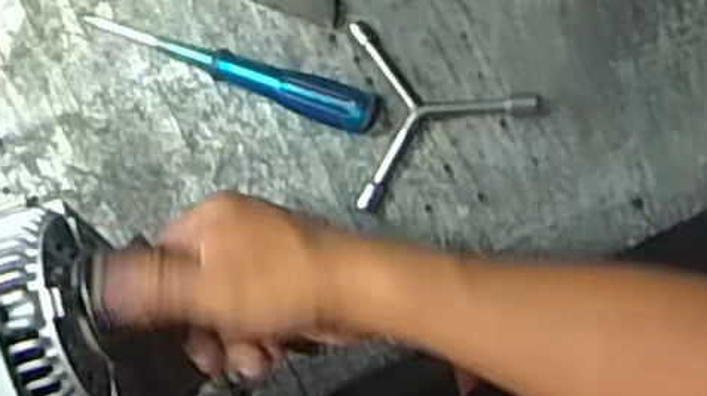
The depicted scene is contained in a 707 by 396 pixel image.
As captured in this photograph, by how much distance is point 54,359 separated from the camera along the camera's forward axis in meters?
0.466

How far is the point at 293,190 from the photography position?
0.633 metres

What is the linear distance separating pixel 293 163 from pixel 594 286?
246 mm

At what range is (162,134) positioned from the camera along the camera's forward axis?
25.13 inches

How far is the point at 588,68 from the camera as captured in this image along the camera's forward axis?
0.623 m

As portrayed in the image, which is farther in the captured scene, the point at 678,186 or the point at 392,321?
the point at 678,186

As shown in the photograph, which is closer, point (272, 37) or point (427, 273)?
point (427, 273)

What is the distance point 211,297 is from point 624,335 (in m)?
0.192

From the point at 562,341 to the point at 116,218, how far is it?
0.320 meters

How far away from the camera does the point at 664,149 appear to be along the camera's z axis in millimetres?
618

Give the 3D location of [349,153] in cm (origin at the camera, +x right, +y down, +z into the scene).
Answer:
(-0.2, -2.9, 63.0)

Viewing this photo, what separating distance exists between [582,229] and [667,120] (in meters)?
0.087

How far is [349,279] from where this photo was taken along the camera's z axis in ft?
1.560

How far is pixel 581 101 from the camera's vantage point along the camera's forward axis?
0.620m

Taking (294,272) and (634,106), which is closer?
(294,272)

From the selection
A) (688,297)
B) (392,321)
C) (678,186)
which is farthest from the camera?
(678,186)

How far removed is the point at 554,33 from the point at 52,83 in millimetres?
332

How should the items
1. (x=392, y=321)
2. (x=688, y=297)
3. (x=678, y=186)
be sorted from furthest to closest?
(x=678, y=186) → (x=392, y=321) → (x=688, y=297)

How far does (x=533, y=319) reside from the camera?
0.449 metres

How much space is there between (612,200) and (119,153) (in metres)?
0.319

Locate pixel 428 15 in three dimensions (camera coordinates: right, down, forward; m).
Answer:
(0.048, -0.118, 0.629)

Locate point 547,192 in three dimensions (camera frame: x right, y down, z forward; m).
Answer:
(0.122, -0.004, 0.620)

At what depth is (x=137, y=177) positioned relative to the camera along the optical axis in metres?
0.639
